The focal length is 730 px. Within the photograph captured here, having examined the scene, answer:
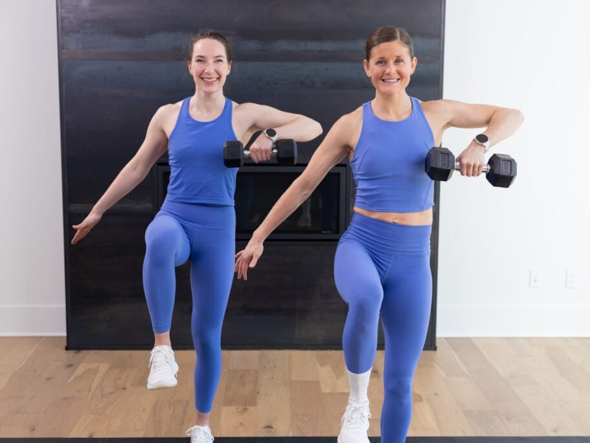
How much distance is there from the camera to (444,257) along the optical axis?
16.7ft

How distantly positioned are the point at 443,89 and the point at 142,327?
255 cm

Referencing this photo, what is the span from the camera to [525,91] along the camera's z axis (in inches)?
194

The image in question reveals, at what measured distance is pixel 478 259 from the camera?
5089 millimetres

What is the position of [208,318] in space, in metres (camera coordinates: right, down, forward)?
(-0.35, 0.40, 2.98)

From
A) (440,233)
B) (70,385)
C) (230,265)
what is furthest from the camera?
(440,233)

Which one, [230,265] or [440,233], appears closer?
[230,265]

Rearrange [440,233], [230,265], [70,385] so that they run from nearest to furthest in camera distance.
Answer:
1. [230,265]
2. [70,385]
3. [440,233]

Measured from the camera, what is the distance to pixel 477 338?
5132 mm

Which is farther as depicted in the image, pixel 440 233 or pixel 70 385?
pixel 440 233

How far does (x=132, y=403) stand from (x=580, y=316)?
125 inches

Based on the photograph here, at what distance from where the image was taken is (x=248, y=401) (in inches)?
157

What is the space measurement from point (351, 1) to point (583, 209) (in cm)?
217

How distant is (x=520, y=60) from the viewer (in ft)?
16.1

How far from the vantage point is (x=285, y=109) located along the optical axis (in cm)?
459

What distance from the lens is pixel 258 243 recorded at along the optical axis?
274 cm

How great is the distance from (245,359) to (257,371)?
0.80 ft

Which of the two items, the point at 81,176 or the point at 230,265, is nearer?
the point at 230,265

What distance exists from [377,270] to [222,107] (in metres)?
0.91

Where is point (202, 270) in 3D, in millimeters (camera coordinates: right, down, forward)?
(-373, 196, 2928)

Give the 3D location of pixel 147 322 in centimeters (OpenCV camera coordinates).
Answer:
(-97, 67, 480)

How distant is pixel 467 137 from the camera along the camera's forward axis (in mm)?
4914

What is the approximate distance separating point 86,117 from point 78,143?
0.17 meters
